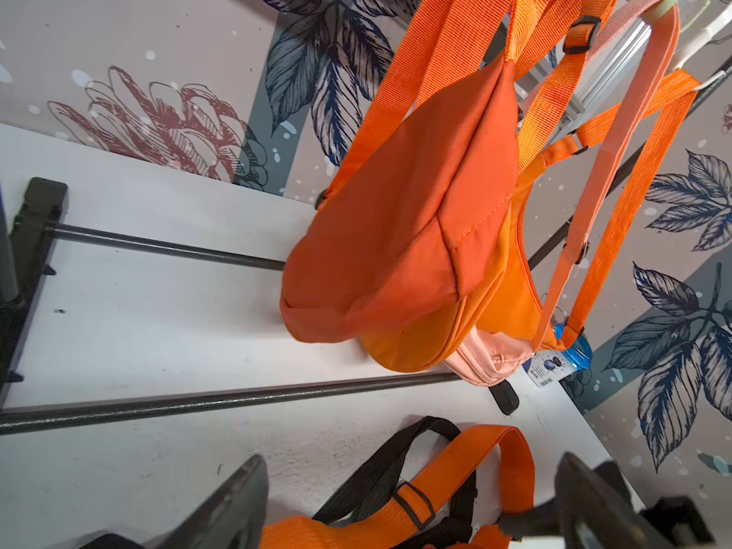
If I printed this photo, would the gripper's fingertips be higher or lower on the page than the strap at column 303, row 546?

In the photo, the gripper's fingertips appear higher than the strap at column 303, row 546.

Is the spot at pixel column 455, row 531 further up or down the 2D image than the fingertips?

In the 2D image, the spot at pixel column 455, row 531 appears further down.

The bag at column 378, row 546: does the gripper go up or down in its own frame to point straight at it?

Move down.

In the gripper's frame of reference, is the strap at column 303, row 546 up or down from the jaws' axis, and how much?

You'd move 0.175m down.

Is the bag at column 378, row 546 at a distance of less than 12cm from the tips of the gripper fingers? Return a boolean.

false

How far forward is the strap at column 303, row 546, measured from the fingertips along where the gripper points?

0.066m.

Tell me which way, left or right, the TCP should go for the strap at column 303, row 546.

Should be left.

